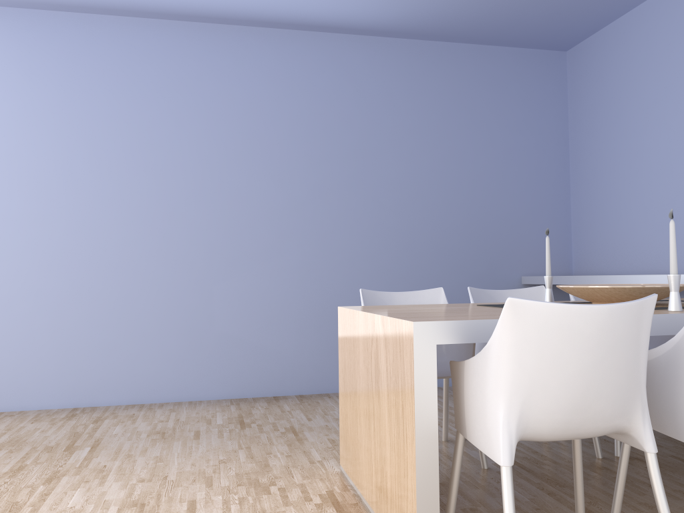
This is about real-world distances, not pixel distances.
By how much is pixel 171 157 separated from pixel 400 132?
172cm

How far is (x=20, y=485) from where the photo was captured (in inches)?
97.3

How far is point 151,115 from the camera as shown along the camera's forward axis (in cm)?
416

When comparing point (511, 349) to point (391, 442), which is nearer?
point (511, 349)

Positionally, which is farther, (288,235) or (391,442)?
(288,235)

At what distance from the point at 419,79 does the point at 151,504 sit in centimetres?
357

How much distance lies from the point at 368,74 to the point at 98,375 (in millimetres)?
2914

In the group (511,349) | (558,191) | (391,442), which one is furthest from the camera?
(558,191)

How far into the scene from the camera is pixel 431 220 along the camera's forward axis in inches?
181

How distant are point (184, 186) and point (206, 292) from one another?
2.53ft

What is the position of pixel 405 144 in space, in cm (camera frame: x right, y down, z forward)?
(49, -86, 457)

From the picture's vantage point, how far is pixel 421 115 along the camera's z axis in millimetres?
4603

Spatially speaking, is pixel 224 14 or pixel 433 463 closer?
pixel 433 463

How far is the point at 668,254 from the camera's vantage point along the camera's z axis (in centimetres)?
384

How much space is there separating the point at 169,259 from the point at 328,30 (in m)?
2.05

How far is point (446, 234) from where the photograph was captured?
4.61 m

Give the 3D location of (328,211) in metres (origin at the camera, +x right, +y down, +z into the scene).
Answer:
(-0.10, -0.34, 4.41)

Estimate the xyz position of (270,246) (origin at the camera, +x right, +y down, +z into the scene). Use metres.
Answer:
(-0.52, -0.08, 4.30)

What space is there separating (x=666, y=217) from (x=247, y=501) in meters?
3.17

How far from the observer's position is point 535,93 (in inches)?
190

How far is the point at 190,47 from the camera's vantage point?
4.24 meters

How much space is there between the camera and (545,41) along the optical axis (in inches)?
184

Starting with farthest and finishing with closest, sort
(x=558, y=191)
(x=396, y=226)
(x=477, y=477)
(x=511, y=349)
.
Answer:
(x=558, y=191) > (x=396, y=226) > (x=477, y=477) > (x=511, y=349)
